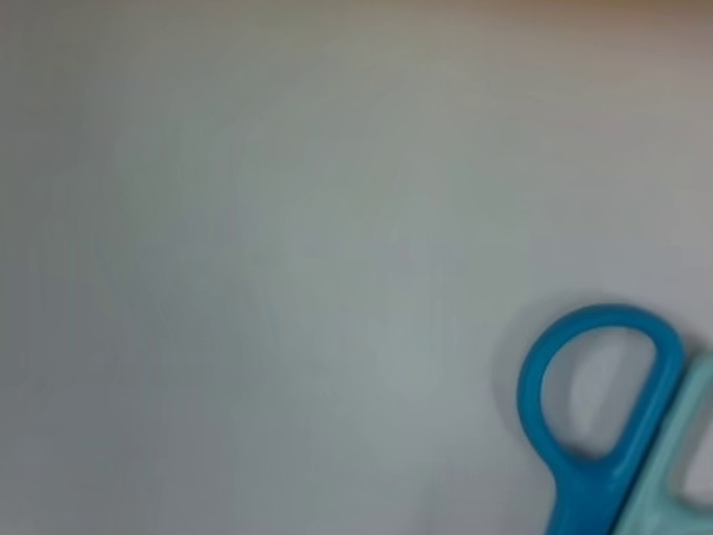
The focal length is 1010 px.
- estimated depth of the spot at (x=274, y=505): 208 mm
- the spot at (x=244, y=382) depth from viewpoint: 208 mm
- the spot at (x=600, y=359) distance from lens: 202 mm
- the spot at (x=533, y=349) camera depth: 201 mm
- the spot at (x=245, y=32) depth (from camera): 206 mm
